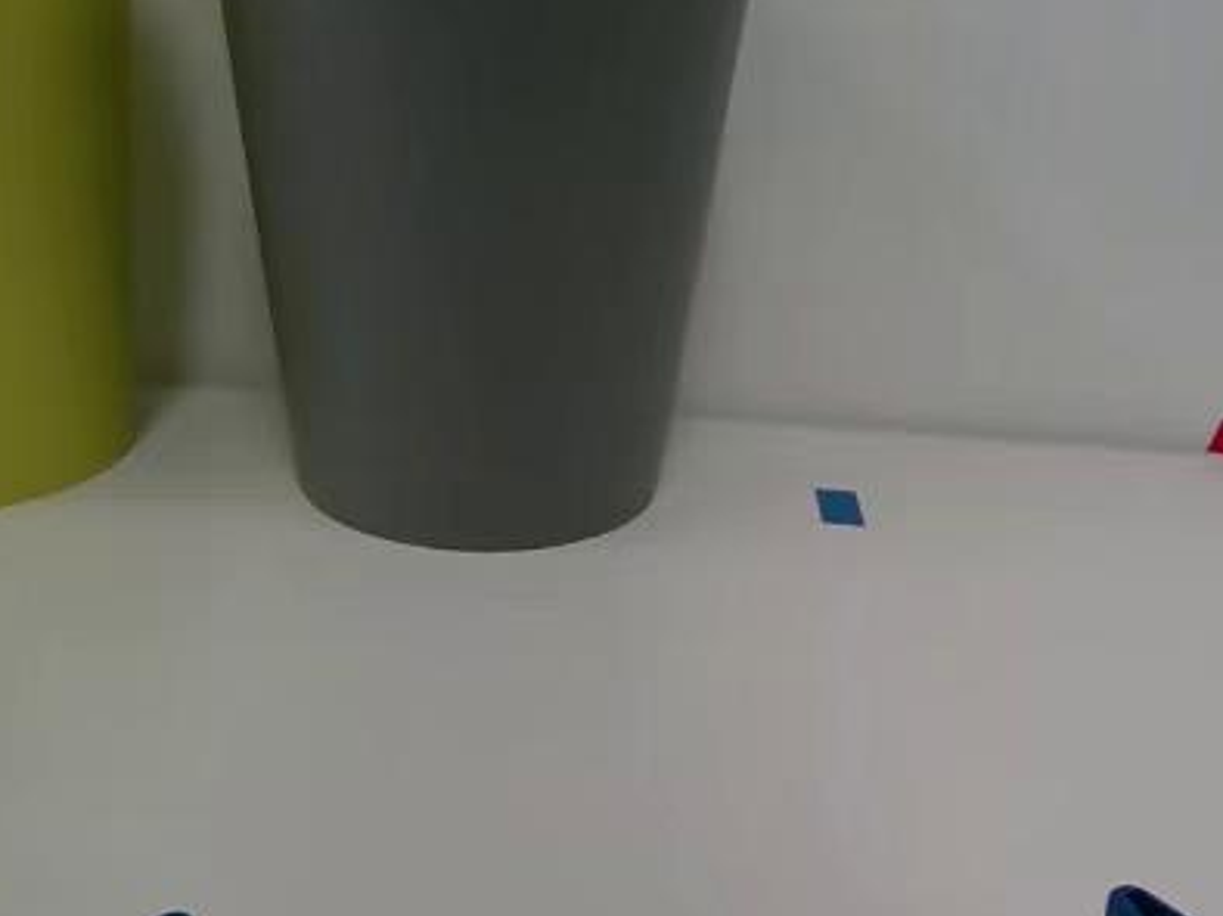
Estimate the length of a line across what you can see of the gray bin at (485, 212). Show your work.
Actual size ≈ 16.7 cm
Edge pixels: (251, 196), (702, 242)
Size in the image = sqrt((702 - 251)^2 + (242 - 196)^2) = 453 px
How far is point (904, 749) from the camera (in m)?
0.378
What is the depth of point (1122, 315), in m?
0.617
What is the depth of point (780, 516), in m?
0.529
